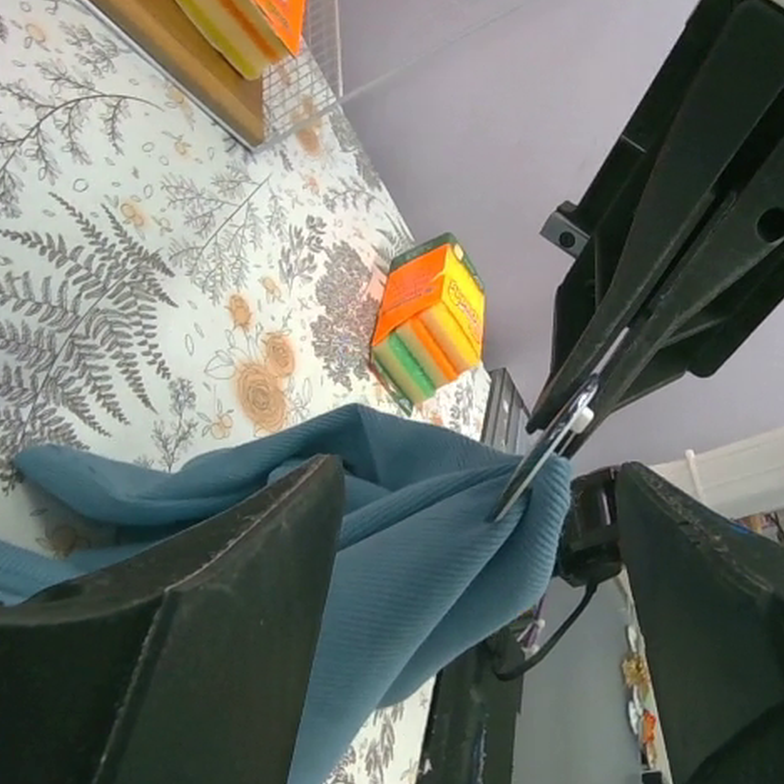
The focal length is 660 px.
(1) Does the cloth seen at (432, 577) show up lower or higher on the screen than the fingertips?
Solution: lower
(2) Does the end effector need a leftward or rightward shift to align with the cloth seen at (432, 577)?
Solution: left
